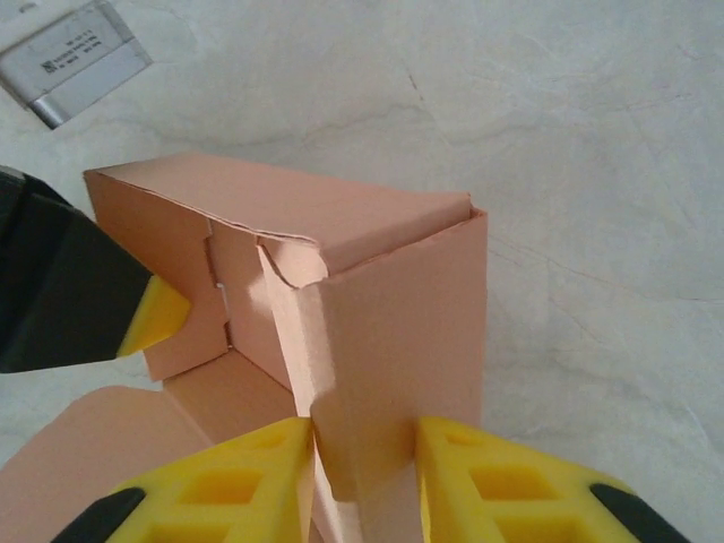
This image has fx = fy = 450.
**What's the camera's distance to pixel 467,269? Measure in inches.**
3.6in

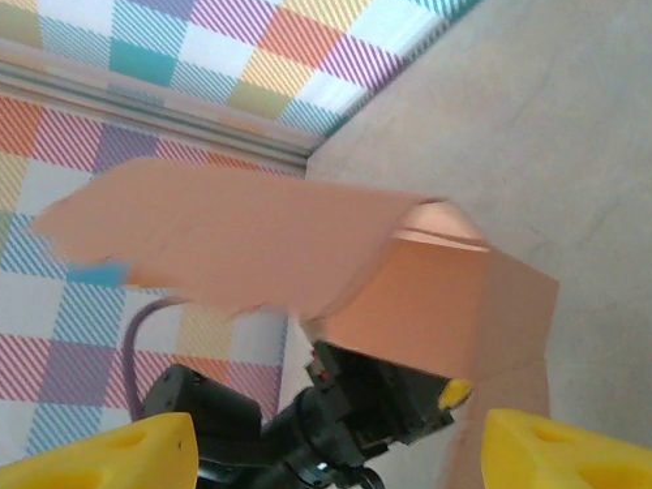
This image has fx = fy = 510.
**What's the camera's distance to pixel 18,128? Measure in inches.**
30.6in

